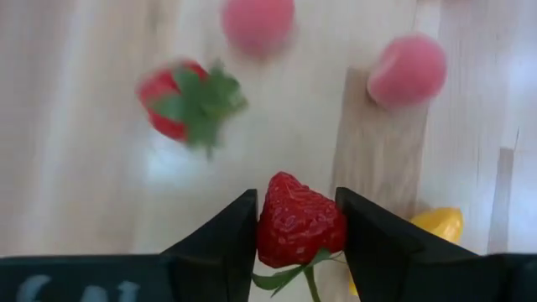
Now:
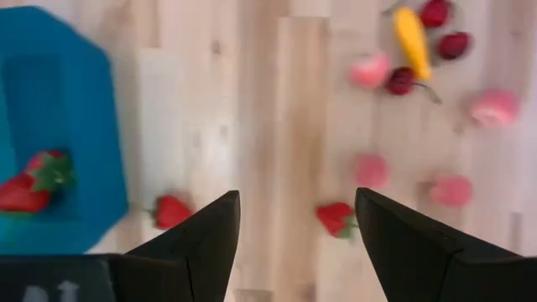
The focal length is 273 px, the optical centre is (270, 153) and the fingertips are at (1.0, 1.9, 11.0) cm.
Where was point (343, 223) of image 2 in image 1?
[181, 89]
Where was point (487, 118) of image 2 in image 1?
out of view
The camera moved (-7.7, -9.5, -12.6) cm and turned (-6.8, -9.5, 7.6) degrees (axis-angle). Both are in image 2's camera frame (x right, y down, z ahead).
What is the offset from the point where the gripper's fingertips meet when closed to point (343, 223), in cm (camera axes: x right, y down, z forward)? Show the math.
Same point in image 1: (181, 89)
Lens distortion: small
Without the rotation = (181, 89) rotated by (6.8, 9.5, -7.6) degrees = (217, 67)
Disparity in y = 67 − 223 = -156 px
Pixels from centre = 67 − 153 = -86 px
Depth = (focal length × move down − pixels from centre × move ahead) / disparity = (273 × (-9.5) − (-86) × (-12.6)) / (-156) = (-2593.5 − 1083.6) / (-156) = -3677.1 / (-156) = 23.6 cm
Right of the camera = (x − centre x) × depth / focal length = (343 − 270) × 23.6 / 273 = 6.3 cm
Down from the camera = (y − centre y) × depth / focal length = (223 − 153) × 23.6 / 273 = 6.1 cm
From the fingertips = (right, down, depth) − fingertips = (6.3, 6.1, 23.6) − (1.0, 1.9, 11.0) = (5.3, 4.2, 12.6) cm
Would the fingertips close on that exact spot? no
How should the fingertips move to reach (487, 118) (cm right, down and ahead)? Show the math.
Same point in image 1: out of view, so can't triangulate
Depth ≈ 22.3 cm
Right of the camera ≈ 17.9 cm
Down from the camera ≈ -2.9 cm
From the fingertips = (right, down, depth) − fingertips = (17.9, -2.9, 22.3) − (1.0, 1.9, 11.0) = (16.9, -4.8, 11.3) cm
Would the fingertips close on that exact spot? no
